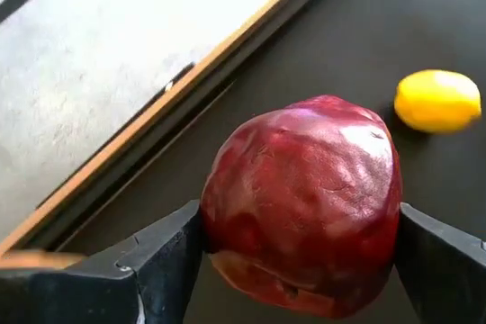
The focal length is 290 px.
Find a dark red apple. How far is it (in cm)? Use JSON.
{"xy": [301, 197], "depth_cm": 8.2}
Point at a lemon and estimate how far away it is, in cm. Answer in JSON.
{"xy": [437, 98], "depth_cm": 23.6}
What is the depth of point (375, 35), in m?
0.29
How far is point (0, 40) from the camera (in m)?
1.23
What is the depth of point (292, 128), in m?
0.09
